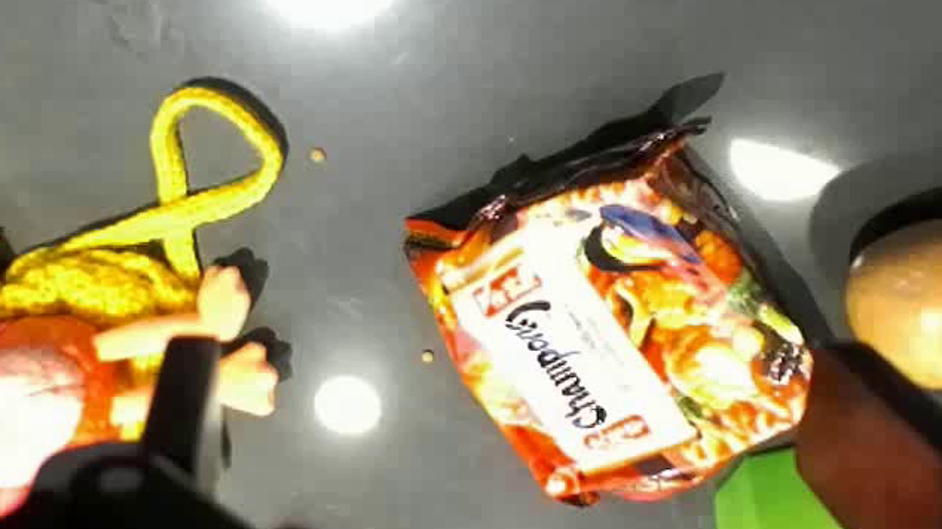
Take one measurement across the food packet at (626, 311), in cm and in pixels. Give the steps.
True span ≈ 12.7 cm
Edge pixels: (468, 385), (746, 257)
Span in the image = √((746 - 468)² + (385 - 257)²) = 306 px
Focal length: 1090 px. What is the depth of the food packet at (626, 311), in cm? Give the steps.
Depth = focal length · true span / span in the image = 1090 · 12.7 / 306 = 45.2 cm
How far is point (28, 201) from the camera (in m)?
0.528
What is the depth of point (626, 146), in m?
0.446
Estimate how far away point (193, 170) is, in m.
0.504
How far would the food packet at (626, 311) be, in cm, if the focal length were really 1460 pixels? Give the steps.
Depth = focal length · true span / span in the image = 1460 · 12.7 / 306 = 60.6 cm
